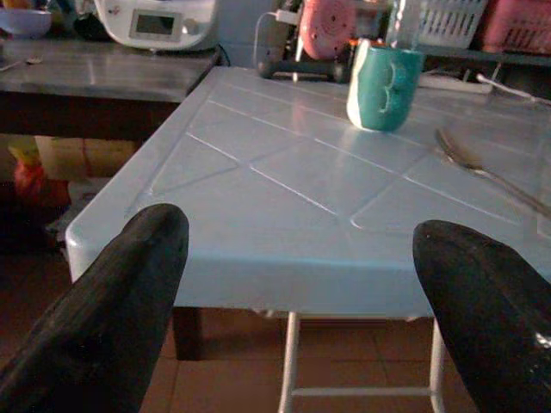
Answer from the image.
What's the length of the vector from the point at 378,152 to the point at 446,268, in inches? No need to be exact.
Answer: Around 11 inches, point to point.
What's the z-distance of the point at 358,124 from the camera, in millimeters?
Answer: Around 425 millimeters.
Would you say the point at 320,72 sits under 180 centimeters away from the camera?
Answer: Yep.
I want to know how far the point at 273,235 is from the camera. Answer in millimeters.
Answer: Roughly 203 millimeters from the viewpoint.
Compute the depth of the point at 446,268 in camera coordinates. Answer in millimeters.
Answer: Depth: 85 millimeters.
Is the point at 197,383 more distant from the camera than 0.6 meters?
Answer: Yep.
